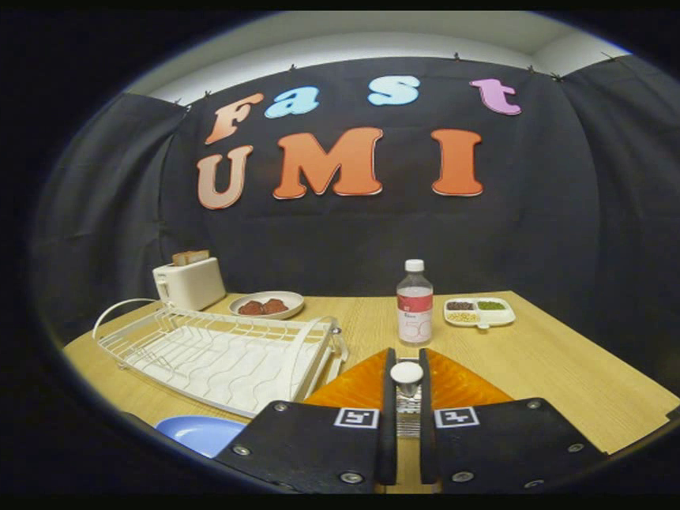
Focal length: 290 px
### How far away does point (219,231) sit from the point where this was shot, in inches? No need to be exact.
approximately 32 in

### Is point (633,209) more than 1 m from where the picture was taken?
no

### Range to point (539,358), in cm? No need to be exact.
approximately 32 cm

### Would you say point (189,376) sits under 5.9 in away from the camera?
no

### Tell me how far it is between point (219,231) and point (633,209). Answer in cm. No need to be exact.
approximately 117 cm

